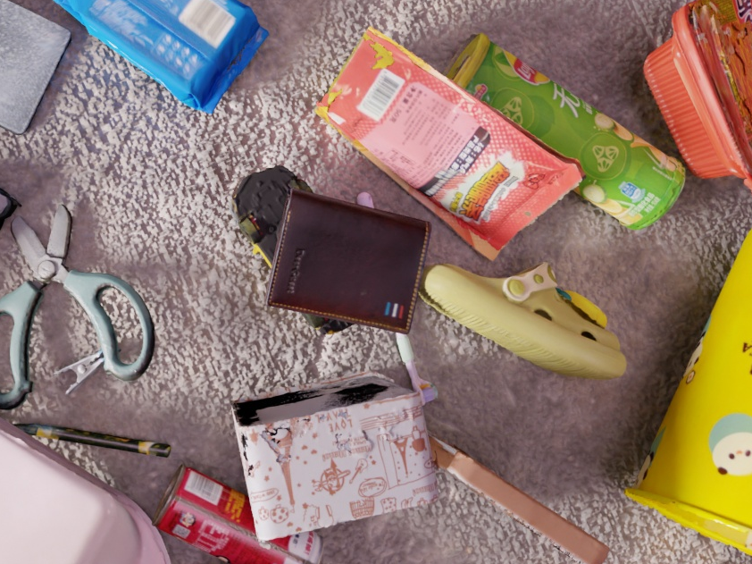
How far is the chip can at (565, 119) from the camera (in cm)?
70.3
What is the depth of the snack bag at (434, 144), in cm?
67.3
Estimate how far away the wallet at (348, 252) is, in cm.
66.3
